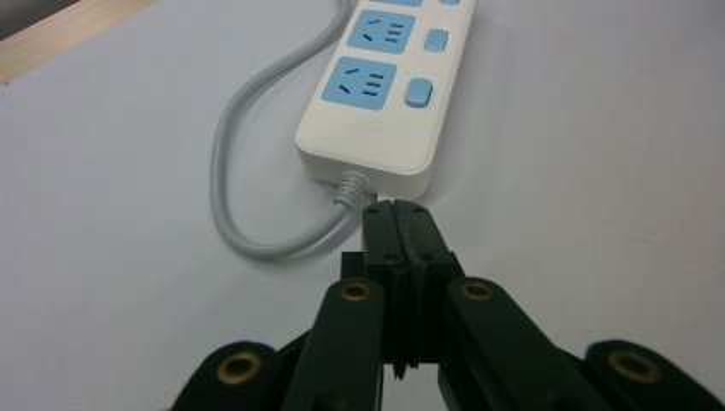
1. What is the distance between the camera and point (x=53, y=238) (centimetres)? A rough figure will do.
21 cm
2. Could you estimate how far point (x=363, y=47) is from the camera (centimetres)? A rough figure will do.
21 cm
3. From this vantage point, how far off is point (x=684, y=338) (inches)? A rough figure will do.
6 in
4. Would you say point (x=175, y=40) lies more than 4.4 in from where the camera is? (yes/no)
yes
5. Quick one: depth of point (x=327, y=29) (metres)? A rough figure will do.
0.26 m
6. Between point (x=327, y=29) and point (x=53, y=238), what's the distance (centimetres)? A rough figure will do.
21 cm
